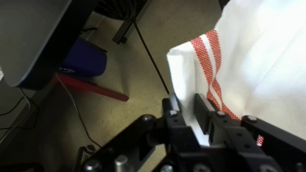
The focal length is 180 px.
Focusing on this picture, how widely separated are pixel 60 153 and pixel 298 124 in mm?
1796

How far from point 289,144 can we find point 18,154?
8.192ft

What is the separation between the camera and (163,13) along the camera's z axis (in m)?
1.294

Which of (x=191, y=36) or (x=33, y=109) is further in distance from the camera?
(x=33, y=109)

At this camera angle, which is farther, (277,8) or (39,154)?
(39,154)

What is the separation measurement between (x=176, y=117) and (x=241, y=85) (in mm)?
102

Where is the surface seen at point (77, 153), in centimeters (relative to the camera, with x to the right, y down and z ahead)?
(-59.3, 53.1, 137.4)

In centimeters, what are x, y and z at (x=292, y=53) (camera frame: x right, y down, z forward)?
(13.4, -3.2, 16.9)

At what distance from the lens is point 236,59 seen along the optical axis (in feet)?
0.598

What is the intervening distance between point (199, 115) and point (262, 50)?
0.096 meters

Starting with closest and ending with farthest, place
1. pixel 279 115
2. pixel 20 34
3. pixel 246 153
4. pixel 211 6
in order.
pixel 246 153 < pixel 20 34 < pixel 279 115 < pixel 211 6

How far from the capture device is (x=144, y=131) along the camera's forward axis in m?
0.107

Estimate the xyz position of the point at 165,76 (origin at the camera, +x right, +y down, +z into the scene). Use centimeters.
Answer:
(8.1, -6.4, 116.1)

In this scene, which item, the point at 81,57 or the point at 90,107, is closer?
the point at 81,57

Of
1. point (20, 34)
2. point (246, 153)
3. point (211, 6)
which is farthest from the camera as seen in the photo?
point (211, 6)

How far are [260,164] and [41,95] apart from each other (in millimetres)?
2240

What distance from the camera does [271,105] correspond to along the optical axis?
0.176 m

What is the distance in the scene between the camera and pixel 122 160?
8.6cm

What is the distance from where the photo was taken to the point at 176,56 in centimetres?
14.0

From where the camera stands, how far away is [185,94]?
0.498 feet

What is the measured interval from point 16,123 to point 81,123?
40.17 inches

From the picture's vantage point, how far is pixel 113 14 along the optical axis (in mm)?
275

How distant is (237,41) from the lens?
0.584ft
